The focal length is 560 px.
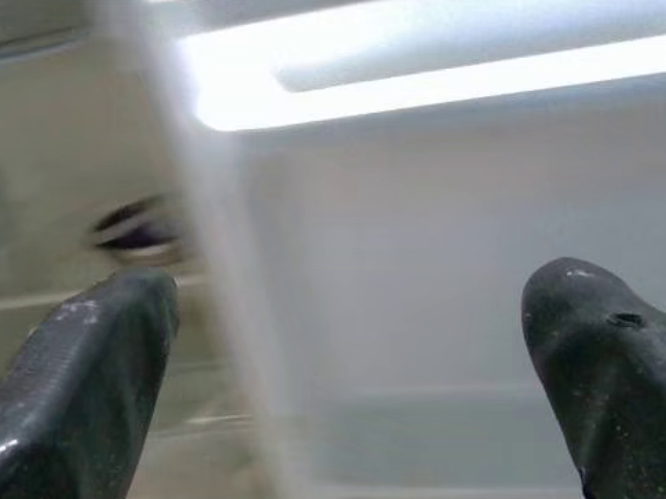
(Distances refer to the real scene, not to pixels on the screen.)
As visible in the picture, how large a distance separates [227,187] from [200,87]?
2.06 inches

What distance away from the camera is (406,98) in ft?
0.626

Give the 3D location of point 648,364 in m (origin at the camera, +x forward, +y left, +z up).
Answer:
(0.067, -0.038, -0.014)

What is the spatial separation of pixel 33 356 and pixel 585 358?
7.3 cm

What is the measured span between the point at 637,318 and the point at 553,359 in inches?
0.63

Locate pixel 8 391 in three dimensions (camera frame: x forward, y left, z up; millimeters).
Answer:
(60, 36, -16)

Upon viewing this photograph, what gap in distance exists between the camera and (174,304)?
100 mm

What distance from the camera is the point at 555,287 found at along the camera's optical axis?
0.092m

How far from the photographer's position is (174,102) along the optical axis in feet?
0.894

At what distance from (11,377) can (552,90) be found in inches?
6.93

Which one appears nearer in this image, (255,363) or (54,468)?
(54,468)

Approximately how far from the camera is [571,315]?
0.276 ft

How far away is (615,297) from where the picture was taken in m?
0.081

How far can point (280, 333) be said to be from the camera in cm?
34.2

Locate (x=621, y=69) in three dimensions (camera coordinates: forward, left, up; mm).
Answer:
(178, -90, 57)

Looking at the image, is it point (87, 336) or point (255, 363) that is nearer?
point (87, 336)

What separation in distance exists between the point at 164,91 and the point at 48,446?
240mm

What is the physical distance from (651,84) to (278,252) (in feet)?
0.643

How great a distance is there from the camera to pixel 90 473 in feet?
0.214

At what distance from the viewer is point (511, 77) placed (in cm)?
18.2
